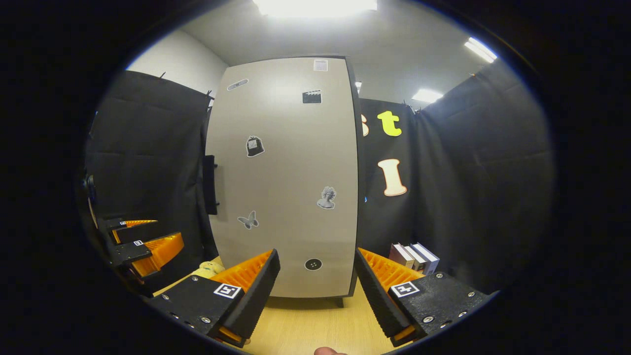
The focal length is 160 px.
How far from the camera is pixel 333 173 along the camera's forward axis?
0.312 m

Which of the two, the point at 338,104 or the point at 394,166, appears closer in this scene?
the point at 338,104

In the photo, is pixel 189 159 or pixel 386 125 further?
pixel 386 125

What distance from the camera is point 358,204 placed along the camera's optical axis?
1.056 feet

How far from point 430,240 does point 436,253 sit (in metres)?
0.111

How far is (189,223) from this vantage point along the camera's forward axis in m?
0.701

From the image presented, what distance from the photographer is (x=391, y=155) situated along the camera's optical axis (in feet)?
3.298

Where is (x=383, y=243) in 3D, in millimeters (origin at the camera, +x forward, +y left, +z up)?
(822, -404, -425)

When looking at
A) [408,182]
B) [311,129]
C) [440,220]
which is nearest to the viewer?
[311,129]

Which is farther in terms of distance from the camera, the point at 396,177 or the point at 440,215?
the point at 396,177

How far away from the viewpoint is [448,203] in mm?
687

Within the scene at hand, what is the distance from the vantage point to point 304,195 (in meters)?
0.308

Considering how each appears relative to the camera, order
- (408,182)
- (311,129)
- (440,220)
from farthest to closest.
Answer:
(408,182) → (440,220) → (311,129)

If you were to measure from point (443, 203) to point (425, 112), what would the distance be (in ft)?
2.759

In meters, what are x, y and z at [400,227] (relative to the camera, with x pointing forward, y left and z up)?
(0.849, -0.524, -0.325)

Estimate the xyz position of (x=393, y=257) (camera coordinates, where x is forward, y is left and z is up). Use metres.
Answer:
(0.457, -0.280, -0.313)

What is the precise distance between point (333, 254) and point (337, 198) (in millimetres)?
150

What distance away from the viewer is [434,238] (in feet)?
2.302

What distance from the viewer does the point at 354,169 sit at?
31.6cm

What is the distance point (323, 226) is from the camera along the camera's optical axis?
0.316m

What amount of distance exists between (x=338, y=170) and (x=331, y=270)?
0.270 meters

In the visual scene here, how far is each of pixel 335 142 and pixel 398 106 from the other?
53.37 inches

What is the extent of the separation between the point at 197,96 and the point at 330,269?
4.589ft
